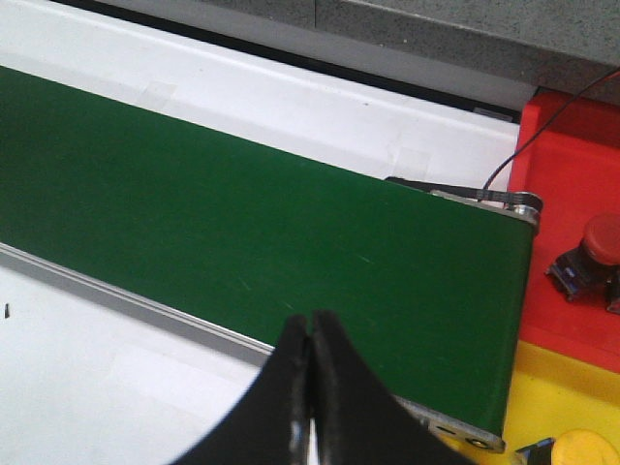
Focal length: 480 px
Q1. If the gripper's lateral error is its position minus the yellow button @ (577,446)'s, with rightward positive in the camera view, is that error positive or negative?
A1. Negative.

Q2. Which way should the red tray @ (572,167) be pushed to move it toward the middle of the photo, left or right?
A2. Left.

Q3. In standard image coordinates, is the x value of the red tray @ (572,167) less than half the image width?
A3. No.

